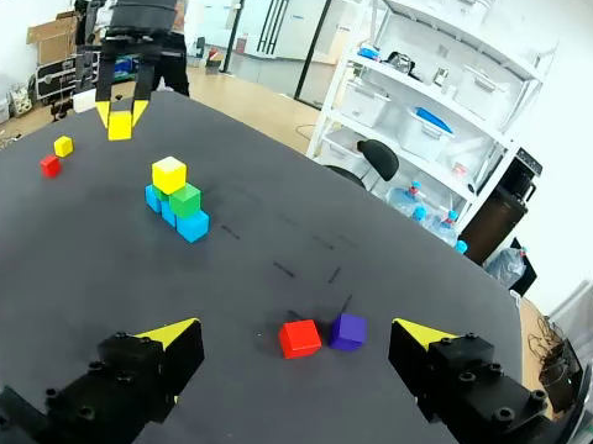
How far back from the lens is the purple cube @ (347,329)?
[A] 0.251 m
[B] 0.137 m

[A]

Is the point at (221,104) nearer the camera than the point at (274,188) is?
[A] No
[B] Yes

[A]

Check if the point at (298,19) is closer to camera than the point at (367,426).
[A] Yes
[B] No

[B]

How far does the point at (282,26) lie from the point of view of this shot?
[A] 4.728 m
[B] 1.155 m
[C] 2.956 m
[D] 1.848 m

[C]

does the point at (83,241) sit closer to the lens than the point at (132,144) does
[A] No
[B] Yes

[B]

